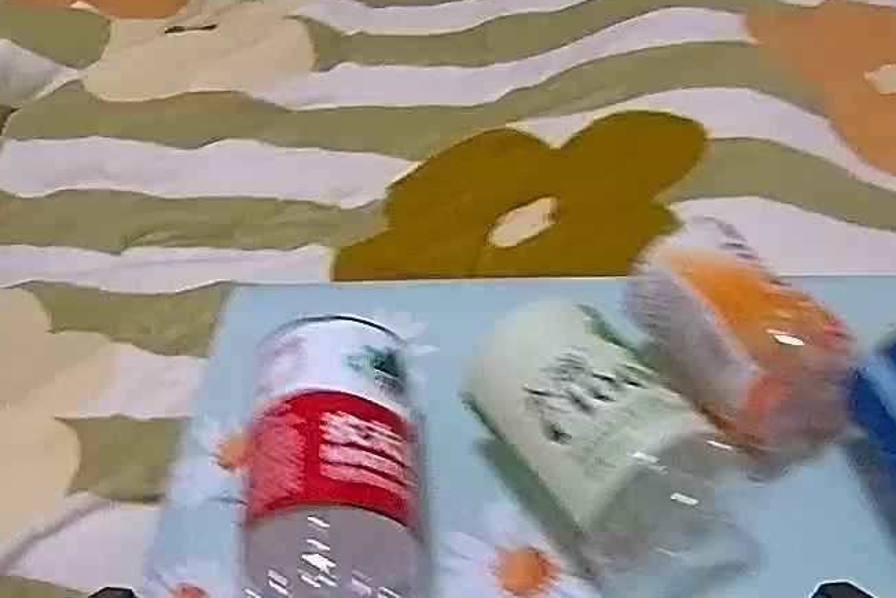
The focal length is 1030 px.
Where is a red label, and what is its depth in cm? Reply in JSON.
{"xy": [323, 450], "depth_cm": 33.6}
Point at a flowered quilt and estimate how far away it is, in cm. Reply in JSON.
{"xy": [880, 58], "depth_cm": 88.6}
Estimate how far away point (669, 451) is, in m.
0.33
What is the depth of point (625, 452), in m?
0.33
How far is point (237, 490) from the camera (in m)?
0.40
